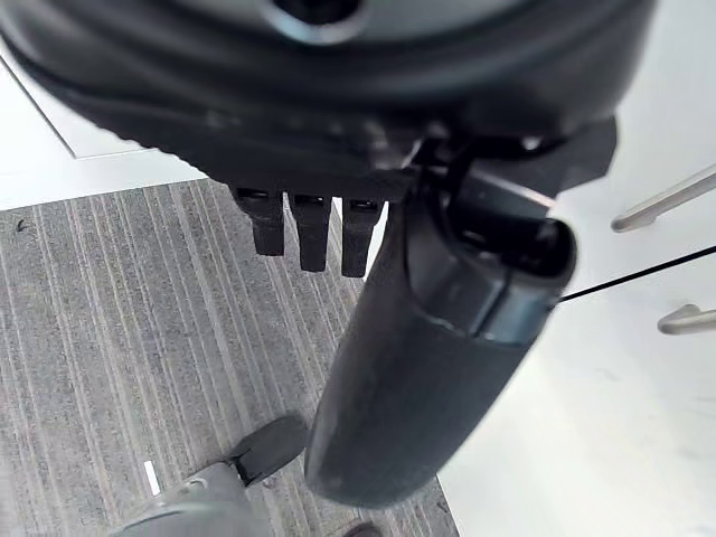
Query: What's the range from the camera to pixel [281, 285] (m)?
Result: Close to 0.626 metres.
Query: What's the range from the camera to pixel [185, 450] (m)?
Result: Close to 0.529 metres.
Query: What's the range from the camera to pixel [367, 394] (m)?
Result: Close to 0.066 metres.
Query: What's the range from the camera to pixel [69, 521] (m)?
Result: Close to 0.472 metres.
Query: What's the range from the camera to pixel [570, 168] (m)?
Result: Close to 0.048 metres.
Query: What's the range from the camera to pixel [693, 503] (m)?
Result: Close to 0.222 metres.
